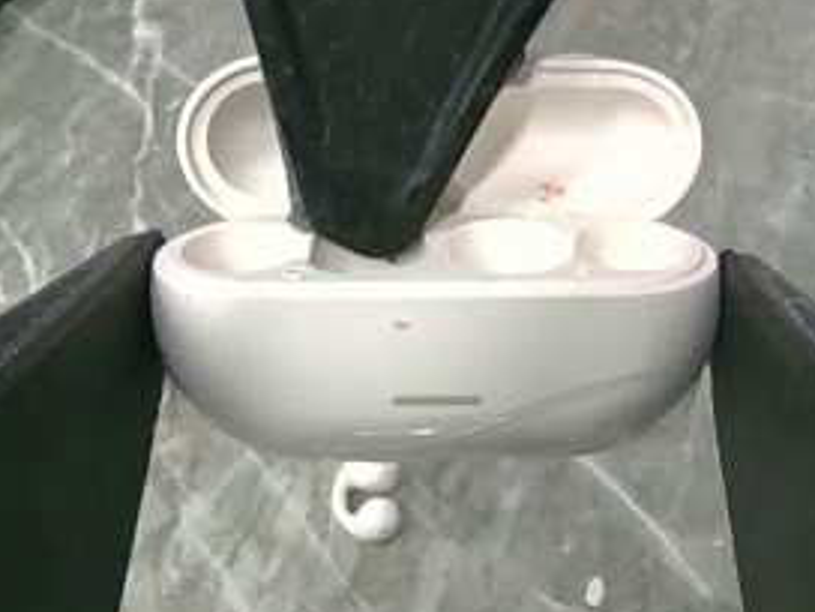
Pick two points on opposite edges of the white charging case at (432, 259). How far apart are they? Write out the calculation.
Physical size ≈ 6.5 cm
Endpoints: (156, 262), (714, 257)
Apparent size = √((714 − 156)² + (262 − 257)²) = 558 px
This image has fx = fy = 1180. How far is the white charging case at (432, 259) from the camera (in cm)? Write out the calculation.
Depth = focal length × physical size / apparent size = 1180 × 6.5 / 558 = 13.7 cm
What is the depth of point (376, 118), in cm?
13.8
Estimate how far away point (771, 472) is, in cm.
11.8
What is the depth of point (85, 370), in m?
0.12
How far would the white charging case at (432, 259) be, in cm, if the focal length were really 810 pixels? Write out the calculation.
Depth = focal length × physical size / apparent size = 810 × 6.5 / 558 = 9.4 cm
